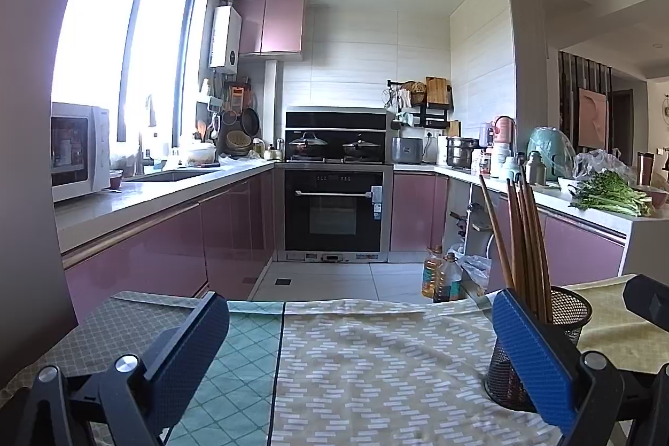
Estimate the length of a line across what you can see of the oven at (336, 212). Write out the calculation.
True span ≈ 87.2 cm
Edges: (278, 211), (390, 213)
Apparent span = √((390 − 278)² + (213 − 211)²) = 112 px
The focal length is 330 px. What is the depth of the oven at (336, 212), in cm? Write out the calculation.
Distance = focal length × true span / apparent span = 330 × 87.2 / 112 = 256.9 cm
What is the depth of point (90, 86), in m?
1.084
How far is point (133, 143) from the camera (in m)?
1.274
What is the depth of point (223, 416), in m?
0.217
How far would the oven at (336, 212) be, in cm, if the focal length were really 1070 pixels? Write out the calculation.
Distance = focal length × true span / apparent span = 1070 × 87.2 / 112 = 833.1 cm
